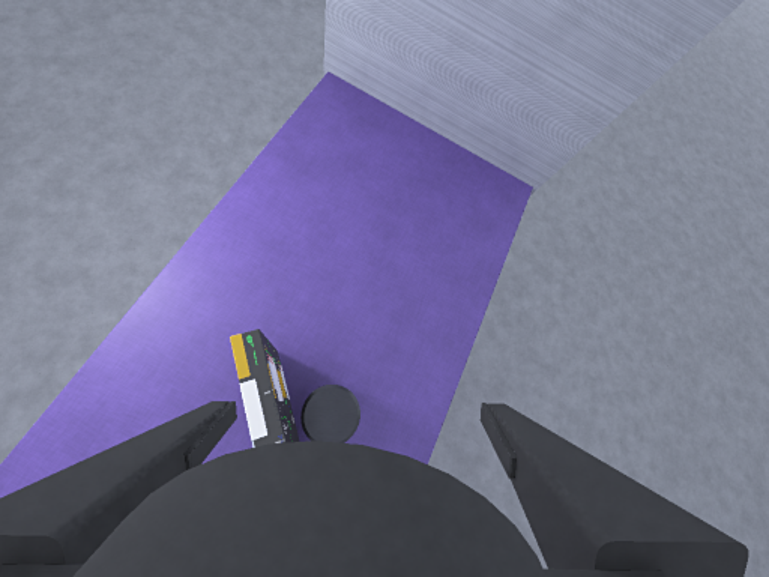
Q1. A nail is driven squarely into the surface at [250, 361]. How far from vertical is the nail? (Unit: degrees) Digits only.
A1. 0

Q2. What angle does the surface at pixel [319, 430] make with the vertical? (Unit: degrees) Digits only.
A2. 89

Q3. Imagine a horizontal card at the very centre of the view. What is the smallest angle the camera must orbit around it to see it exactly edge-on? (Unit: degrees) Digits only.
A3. 69

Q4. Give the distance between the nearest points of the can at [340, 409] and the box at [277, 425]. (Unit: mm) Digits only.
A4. 13

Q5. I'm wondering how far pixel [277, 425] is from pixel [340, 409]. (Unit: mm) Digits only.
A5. 107

